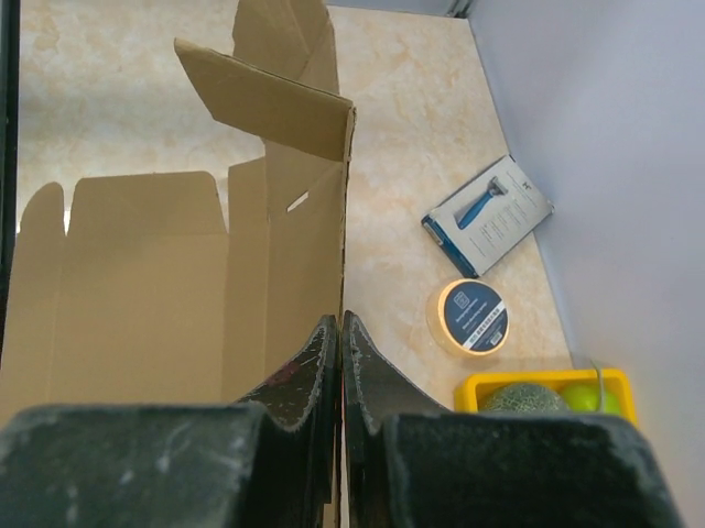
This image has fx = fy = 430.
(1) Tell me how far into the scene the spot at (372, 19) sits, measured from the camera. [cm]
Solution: 73
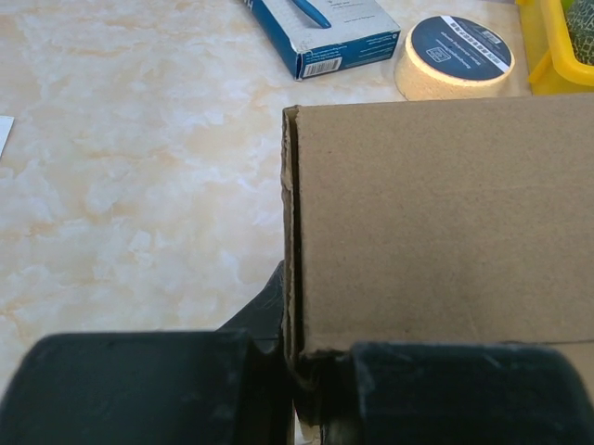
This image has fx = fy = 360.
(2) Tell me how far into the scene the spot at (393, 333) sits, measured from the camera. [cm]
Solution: 6
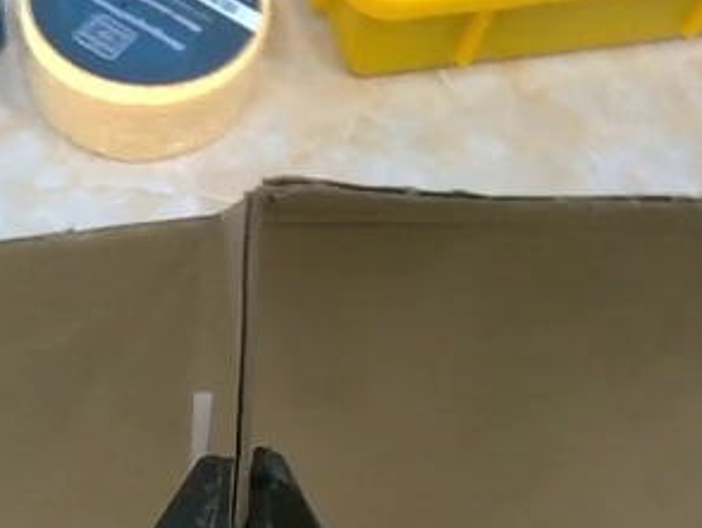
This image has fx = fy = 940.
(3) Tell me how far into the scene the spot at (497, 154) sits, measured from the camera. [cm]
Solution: 44
